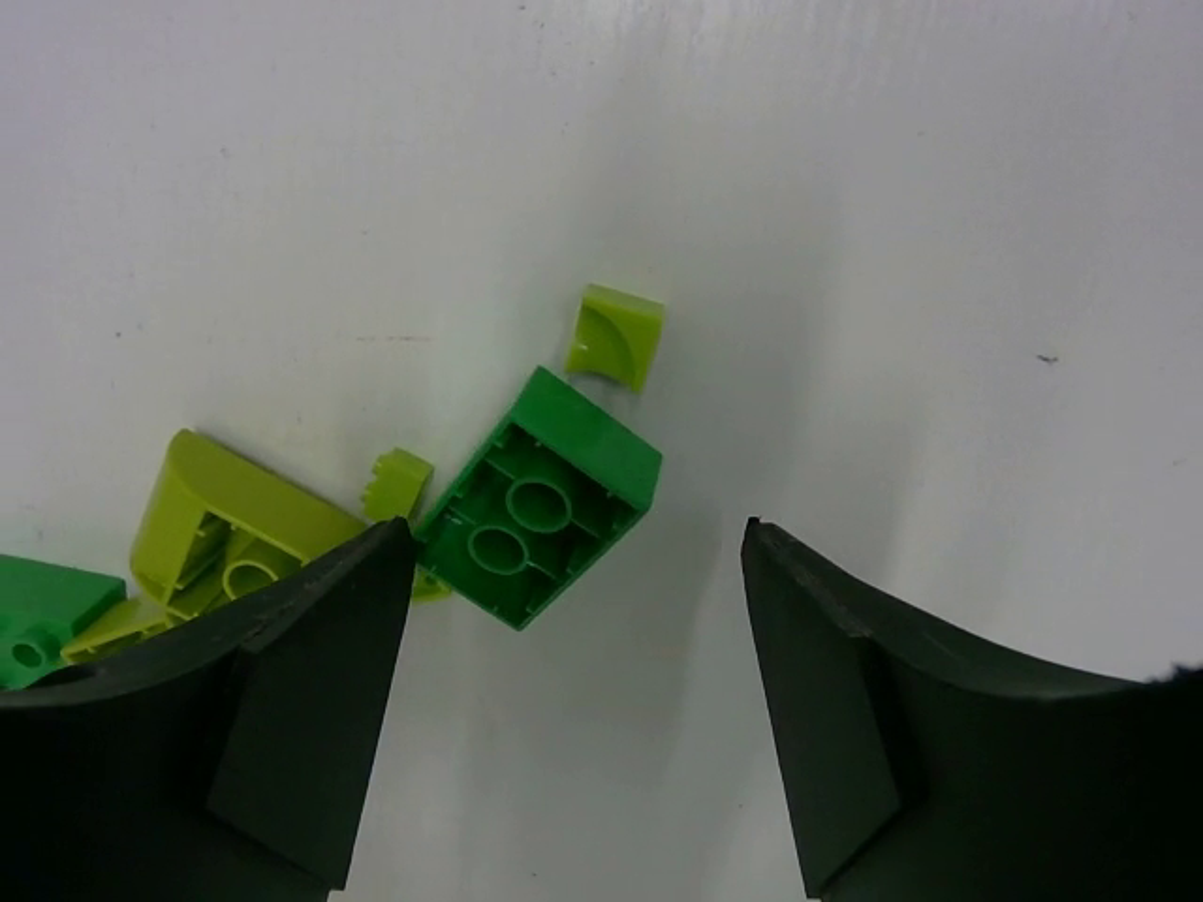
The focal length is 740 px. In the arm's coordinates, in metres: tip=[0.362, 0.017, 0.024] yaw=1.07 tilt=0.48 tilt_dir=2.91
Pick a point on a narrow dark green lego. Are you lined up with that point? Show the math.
Narrow dark green lego: pixel (47, 600)
Spot straight below the gripper: (575, 543)
Offset right in the image ≈ -0.130 m
Offset up in the image ≈ -0.025 m
Image right, in the arm's axes = (cos(yaw), sin(yaw)) = (cos(1.07), sin(1.07)) = (0.480, 0.877)
Image up, in the arm's axes = (-sin(yaw), cos(yaw)) = (-0.877, 0.480)
Move = offset right × image right + offset up × image up = -0.130 × (0.480, 0.877) + (-0.025) × (-0.877, 0.480) = (-0.040, -0.126) m
New position = tip + move = (0.362, 0.017) + (-0.040, -0.126) = (0.322, -0.109) m
Distance to move = √((-0.040)² + (-0.126)²) = 0.132 m
Lined up (within 0.02 m)? 0.132 ≥ 0.02, so no
